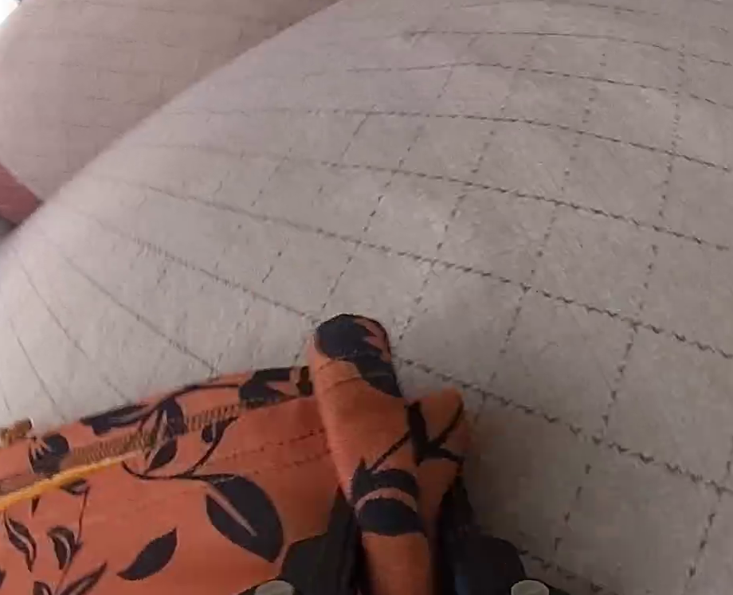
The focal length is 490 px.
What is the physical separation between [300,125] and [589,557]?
229 mm

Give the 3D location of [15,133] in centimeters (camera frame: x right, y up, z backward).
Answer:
(-38.4, 19.6, -41.5)

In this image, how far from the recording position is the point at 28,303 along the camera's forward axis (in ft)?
1.023

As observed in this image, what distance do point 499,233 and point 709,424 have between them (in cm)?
8.4

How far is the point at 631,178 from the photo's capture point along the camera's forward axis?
13.8 cm

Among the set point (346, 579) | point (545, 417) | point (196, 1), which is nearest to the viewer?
point (346, 579)

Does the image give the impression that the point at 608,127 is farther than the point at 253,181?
No

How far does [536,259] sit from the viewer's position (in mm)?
138

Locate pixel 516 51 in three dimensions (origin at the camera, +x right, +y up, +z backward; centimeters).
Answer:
(6.7, 11.8, -20.1)

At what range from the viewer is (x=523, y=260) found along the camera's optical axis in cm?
14.0

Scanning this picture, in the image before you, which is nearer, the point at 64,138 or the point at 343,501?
the point at 343,501

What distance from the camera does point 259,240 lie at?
0.203m

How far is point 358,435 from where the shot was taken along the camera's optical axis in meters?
0.099

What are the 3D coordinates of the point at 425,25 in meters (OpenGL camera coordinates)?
(0.031, 0.160, -0.253)

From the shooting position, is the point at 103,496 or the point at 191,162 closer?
the point at 103,496

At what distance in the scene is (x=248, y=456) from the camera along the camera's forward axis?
0.425ft

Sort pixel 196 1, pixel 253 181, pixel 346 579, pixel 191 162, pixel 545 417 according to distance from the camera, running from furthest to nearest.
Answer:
pixel 196 1
pixel 191 162
pixel 253 181
pixel 545 417
pixel 346 579

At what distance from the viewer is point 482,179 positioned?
165 mm

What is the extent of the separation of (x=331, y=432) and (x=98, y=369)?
0.167 m

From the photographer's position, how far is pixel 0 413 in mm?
252

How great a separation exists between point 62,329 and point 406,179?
221mm

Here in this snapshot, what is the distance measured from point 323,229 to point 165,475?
106 mm

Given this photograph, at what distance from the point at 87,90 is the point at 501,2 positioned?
39.1 cm
